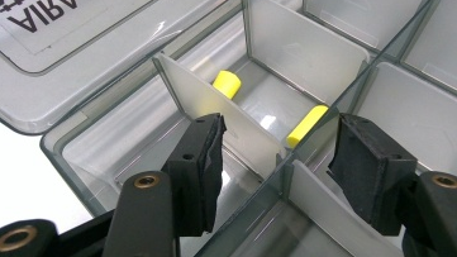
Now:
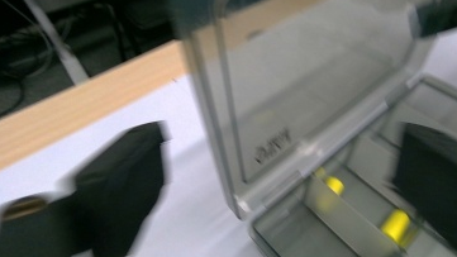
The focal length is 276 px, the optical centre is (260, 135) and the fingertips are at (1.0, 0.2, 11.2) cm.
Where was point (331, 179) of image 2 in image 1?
[220, 73]
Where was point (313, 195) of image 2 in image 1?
[187, 98]
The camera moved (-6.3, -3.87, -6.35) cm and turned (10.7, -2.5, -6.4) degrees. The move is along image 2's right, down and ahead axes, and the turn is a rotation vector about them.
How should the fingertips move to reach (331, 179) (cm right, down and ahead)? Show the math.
In image 1: (220, 73)
Lens distortion: small
Corrected for the turn = (220, 73) rotated by (-10.7, 2.5, 6.4) degrees = (237, 122)
Shift in x = 237 - 331 = -94 px
Pixels from centre = 237 - 260 = -23 px
Depth = (focal length × move right - pixels from centre × move ahead) / shift = (276 × (-6.3) - (-23) × (-6.35)) / (-94) = (-1738.8 - 146.05) / (-94) = -1884.85 / (-94) = 20.1 cm
Right of the camera = (x - centre x) × depth / focal length = (331 - 260) × 20.1 / 276 = 5.2 cm
Down from the camera = (y - centre y) × depth / focal length = (179 - 135) × 20.1 / 276 = 3.2 cm
Offset = (right, down, depth) - fingertips = (5.2, 3.2, 20.1) - (1.0, 0.2, 11.2) = (4.2, 3.0, 8.9) cm
Between the fingers? no
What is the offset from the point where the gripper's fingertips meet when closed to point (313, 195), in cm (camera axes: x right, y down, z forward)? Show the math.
In image 1: (187, 98)
Lens distortion: small
Corrected for the turn = (187, 98) rotated by (-10.7, 2.5, 6.4) degrees = (202, 143)
Shift in x = 202 - 313 = -111 px
Pixels from centre = 202 - 260 = -58 px
Depth = (focal length × move right - pixels from centre × move ahead) / shift = (276 × (-6.3) - (-58) × (-6.35)) / (-111) = (-1738.8 - 368.3) / (-111) = -2107.1 / (-111) = 19.0 cm
Right of the camera = (x - centre x) × depth / focal length = (313 - 260) × 19.0 / 276 = 3.6 cm
Down from the camera = (y - centre y) × depth / focal length = (195 - 135) × 19.0 / 276 = 4.1 cm
Offset = (right, down, depth) - fingertips = (3.6, 4.1, 19.0) - (1.0, 0.2, 11.2) = (2.6, 3.9, 7.8) cm
Between the fingers? no
